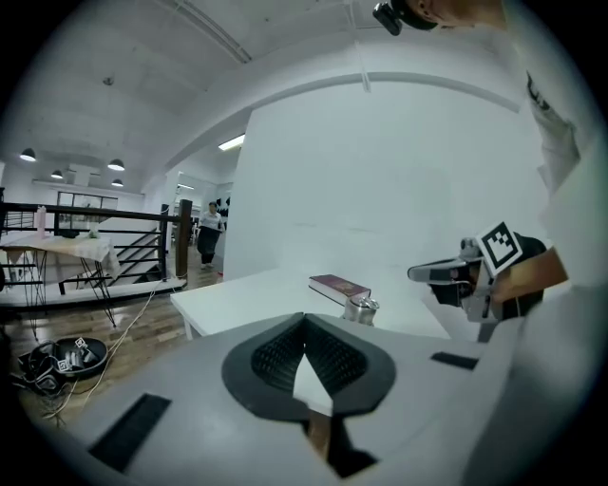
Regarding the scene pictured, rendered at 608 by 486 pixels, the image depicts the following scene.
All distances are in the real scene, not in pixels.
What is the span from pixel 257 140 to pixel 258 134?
0.239 feet

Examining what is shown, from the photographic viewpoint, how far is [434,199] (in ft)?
1.783

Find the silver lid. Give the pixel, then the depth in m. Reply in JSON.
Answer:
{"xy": [361, 300], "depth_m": 0.220}

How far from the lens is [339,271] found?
741mm

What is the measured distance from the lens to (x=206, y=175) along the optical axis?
3876 mm

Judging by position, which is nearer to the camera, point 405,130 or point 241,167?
point 405,130

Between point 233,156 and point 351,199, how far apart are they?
485.0 cm

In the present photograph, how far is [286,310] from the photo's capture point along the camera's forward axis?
0.411m

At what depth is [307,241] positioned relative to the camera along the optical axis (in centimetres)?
82.0

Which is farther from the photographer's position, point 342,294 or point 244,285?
point 244,285

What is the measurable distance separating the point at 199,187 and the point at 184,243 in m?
3.450

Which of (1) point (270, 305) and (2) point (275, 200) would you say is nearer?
(1) point (270, 305)

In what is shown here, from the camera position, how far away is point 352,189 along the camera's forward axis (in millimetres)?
715

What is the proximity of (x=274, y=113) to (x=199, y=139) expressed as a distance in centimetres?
140.2

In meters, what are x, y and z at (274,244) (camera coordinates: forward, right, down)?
(0.916, -0.189, 0.013)

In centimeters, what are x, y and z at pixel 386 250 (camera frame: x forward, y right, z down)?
(64.7, 40.6, 3.8)

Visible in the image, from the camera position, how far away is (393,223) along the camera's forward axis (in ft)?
2.075

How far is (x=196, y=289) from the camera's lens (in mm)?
419
